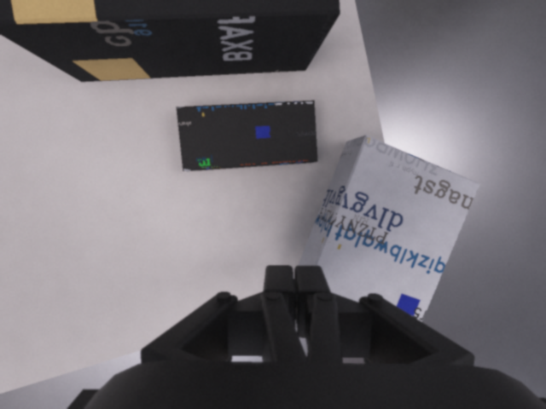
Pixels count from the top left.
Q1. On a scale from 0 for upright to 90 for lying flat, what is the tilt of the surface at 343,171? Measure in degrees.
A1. 0

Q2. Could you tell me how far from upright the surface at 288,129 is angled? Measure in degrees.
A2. 90

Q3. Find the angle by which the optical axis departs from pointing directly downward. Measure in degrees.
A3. 8

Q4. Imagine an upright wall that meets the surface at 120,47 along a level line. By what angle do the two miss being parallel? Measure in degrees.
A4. 0

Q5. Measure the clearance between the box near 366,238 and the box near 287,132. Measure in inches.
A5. 0.5

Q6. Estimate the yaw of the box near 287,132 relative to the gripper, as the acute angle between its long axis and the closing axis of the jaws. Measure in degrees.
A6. 4

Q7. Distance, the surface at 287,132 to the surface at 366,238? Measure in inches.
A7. 2.4

